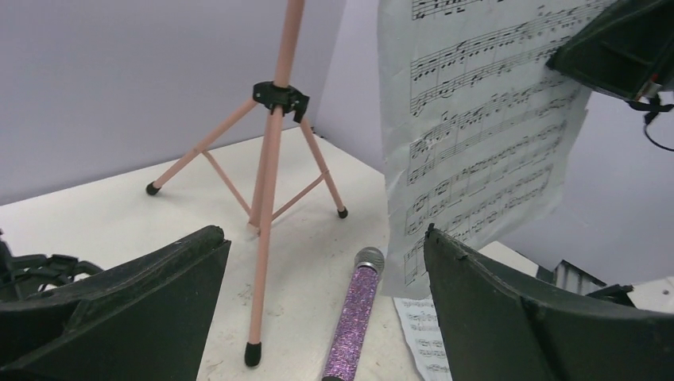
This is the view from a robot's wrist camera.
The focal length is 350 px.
Q1. From where the camera sits, does the point at x=351, y=59 lie nearer than the point at x=422, y=356?
A1. no

Q2. Depth to the point at x=214, y=288, please. Give it in meters. No need to be exact.
A2. 0.13

Q3. Where in the image can you see the held page? (Use absent if it's out of view.)
A3. x=477, y=119

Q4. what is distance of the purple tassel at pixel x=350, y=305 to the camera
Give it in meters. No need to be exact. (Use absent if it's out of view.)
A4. absent

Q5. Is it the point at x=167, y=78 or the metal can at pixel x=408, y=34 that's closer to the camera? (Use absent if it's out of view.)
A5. absent

